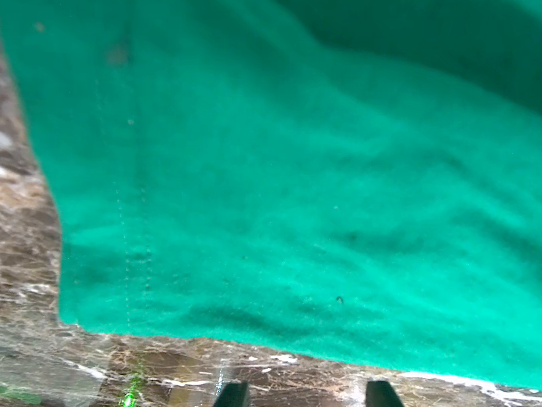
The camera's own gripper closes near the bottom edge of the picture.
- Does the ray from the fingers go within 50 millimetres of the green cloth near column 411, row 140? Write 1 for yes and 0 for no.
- 0
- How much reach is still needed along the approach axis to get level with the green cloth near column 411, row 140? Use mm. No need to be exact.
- 11 millimetres.
